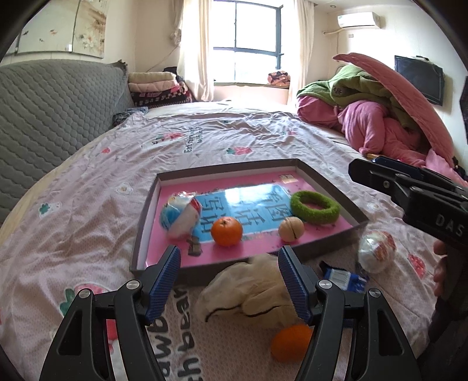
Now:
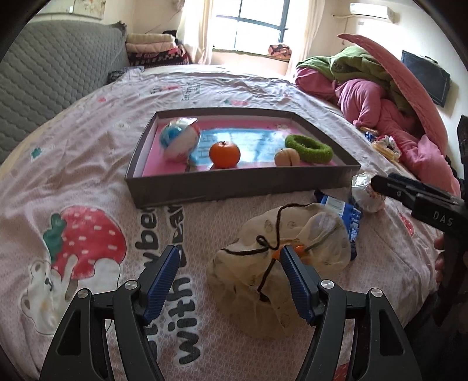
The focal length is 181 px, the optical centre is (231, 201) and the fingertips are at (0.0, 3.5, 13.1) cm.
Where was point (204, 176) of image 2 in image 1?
[205, 268]
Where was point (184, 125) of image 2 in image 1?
[183, 205]
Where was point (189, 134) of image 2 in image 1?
[189, 213]
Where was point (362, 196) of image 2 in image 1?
[369, 261]
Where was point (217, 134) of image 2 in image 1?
[220, 199]
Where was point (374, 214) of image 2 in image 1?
[382, 271]
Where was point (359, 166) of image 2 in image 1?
[367, 220]
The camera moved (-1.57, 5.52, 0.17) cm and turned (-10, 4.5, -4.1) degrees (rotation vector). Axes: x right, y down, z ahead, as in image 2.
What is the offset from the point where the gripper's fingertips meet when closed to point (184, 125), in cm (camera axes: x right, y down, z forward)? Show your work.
In image 1: (183, 205)
Lens distortion: too large to triangulate
Depth ≈ 19.9 cm
Right of the camera ≈ -5.6 cm
Down from the camera ≈ -9.1 cm
From the fingertips = (right, down, depth) - fingertips = (-5.6, -9.1, 19.9) - (0.0, 3.5, 13.1) = (-5.6, -12.6, 6.8) cm
Between the fingers? no
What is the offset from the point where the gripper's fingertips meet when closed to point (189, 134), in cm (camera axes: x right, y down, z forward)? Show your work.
In image 1: (189, 213)
Lens distortion: too large to triangulate
Depth ≈ 20.5 cm
Right of the camera ≈ -5.0 cm
Down from the camera ≈ -8.0 cm
From the fingertips = (right, down, depth) - fingertips = (-5.0, -8.0, 20.5) - (0.0, 3.5, 13.1) = (-5.0, -11.5, 7.4) cm
Between the fingers? no
